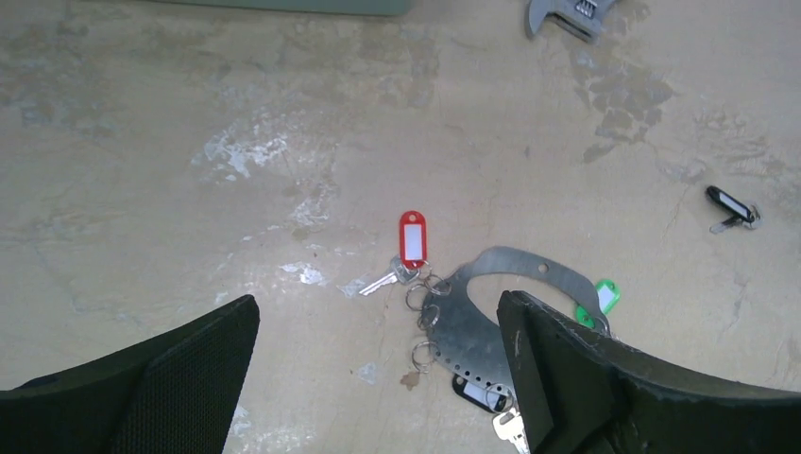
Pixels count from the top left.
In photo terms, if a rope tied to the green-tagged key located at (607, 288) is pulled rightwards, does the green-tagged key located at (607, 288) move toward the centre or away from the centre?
away from the centre
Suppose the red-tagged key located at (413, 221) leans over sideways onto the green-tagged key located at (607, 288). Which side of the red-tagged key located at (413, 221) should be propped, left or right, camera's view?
right
